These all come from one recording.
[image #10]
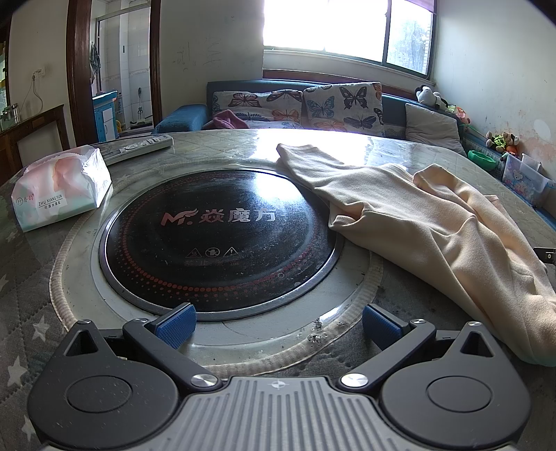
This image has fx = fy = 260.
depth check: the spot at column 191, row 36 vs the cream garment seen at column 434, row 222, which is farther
The spot at column 191, row 36 lies farther out.
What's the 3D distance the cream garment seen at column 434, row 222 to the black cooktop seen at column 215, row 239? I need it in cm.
About 19.9 cm.
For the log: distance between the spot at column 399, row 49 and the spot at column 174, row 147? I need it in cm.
I get 297.8 cm.
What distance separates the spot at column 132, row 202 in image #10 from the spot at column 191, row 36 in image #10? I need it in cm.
It's about 180.8 cm.
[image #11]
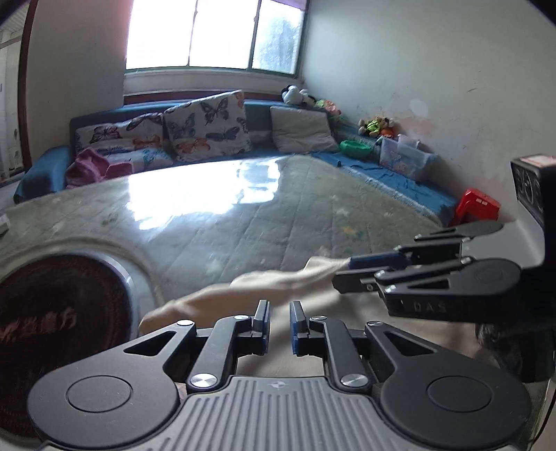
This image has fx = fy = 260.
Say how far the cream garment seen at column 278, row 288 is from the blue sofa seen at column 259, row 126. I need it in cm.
199.7 cm
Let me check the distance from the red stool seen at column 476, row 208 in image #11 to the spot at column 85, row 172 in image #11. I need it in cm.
~226.2 cm
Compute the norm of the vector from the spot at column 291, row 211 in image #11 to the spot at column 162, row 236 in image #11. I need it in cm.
Just about 18.8 cm.
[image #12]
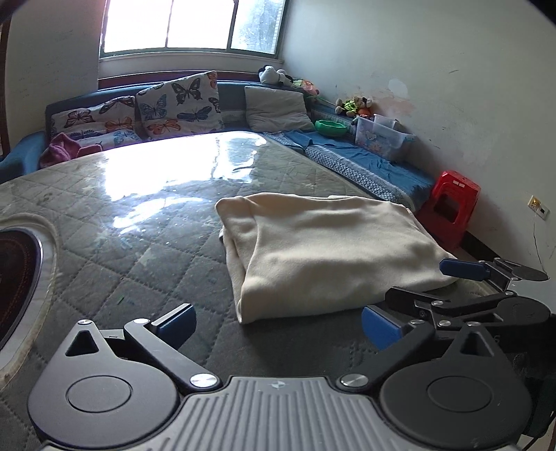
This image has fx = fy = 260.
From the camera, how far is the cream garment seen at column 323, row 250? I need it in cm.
About 23.7 cm.
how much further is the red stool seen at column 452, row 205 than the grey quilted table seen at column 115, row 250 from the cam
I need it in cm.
About 117.8 cm further away.
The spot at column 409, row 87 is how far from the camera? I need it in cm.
I'd estimate 154.7 cm.
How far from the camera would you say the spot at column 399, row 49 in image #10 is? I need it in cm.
The spot at column 399, row 49 in image #10 sits about 201.2 cm away.
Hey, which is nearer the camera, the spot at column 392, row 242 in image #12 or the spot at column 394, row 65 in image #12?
The spot at column 392, row 242 in image #12, I think.
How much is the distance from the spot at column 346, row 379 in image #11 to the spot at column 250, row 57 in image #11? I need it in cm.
I get 302.1 cm.
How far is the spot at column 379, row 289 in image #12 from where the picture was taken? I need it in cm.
Maybe 21.4 cm.
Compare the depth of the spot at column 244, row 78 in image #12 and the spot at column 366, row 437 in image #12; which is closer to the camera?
It looks like the spot at column 366, row 437 in image #12 is nearer.
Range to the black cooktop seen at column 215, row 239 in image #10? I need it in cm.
21.2 cm from the camera.
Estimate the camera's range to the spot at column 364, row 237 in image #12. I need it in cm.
The camera is 27.2 cm from the spot at column 364, row 237 in image #12.
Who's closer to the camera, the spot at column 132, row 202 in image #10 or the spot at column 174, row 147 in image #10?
The spot at column 132, row 202 in image #10 is closest.
